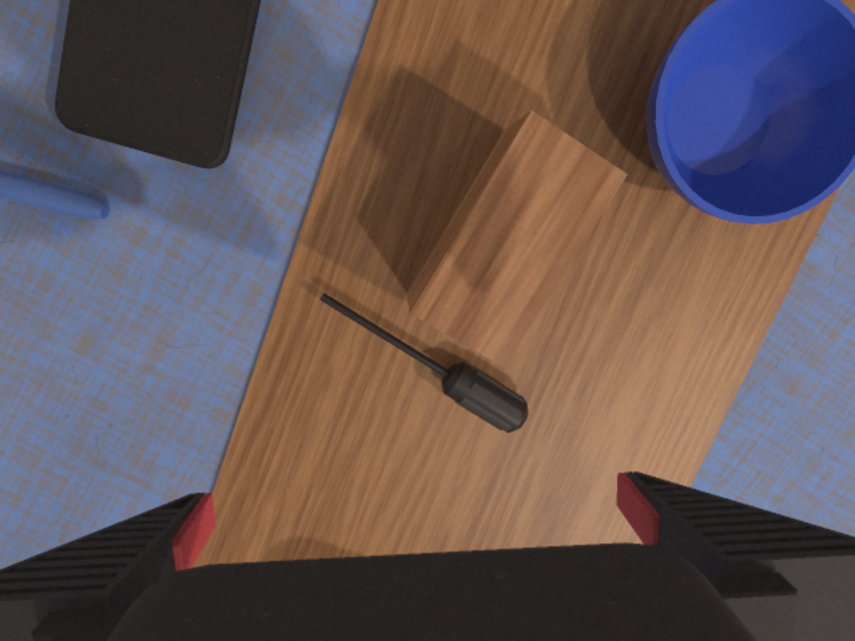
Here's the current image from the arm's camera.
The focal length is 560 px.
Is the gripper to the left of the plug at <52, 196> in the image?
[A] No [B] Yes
A
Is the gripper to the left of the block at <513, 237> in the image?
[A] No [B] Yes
B
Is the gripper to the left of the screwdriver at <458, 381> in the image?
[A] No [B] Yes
B
